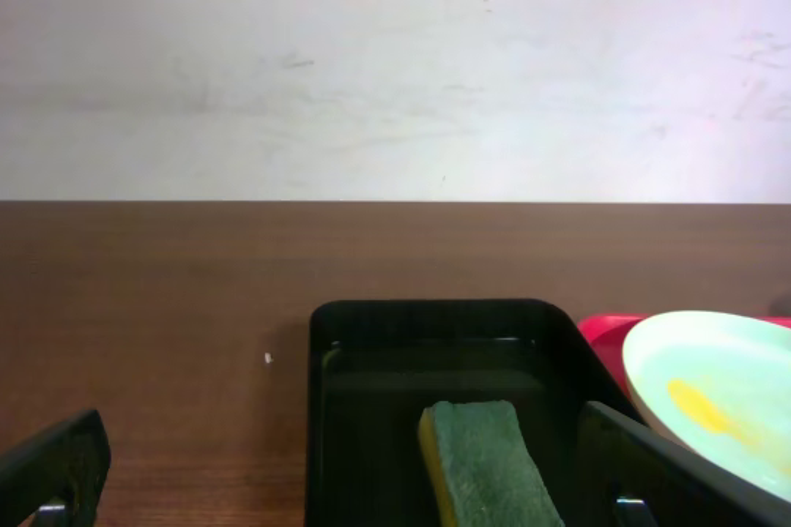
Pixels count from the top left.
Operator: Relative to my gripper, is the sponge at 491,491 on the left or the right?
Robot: Right.
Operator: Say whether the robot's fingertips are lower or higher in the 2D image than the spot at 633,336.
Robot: Lower.
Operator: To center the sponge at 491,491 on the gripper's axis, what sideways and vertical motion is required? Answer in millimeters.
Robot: 74 millimeters to the right / 133 millimeters down.
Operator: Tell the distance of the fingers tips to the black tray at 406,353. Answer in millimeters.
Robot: 276 millimeters.
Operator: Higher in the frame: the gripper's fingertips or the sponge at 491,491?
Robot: The gripper's fingertips.
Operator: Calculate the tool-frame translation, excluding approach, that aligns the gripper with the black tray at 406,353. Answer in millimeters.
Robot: 47 millimeters to the right / 150 millimeters down.
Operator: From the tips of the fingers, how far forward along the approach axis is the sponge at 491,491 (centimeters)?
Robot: 9.1 centimeters.
